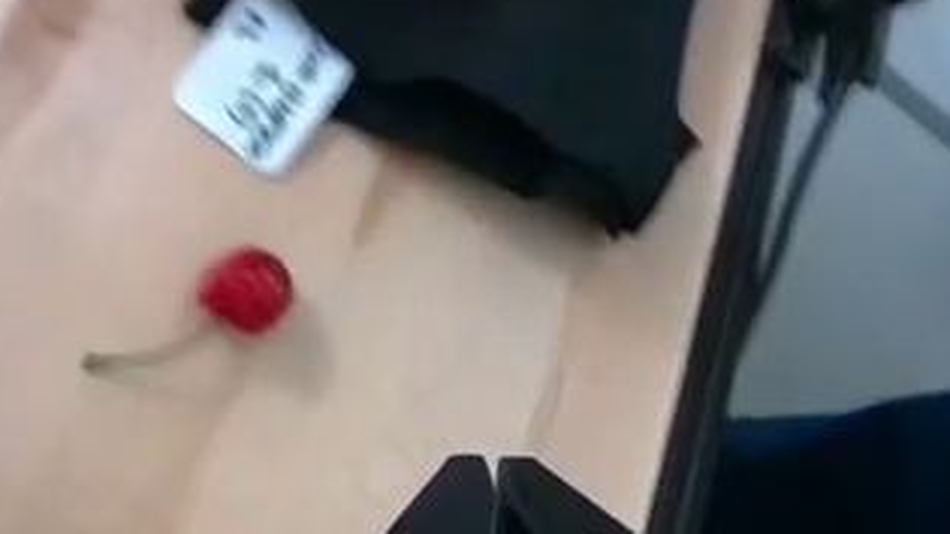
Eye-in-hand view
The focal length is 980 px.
The width of the white tag is 3.9 centimetres.
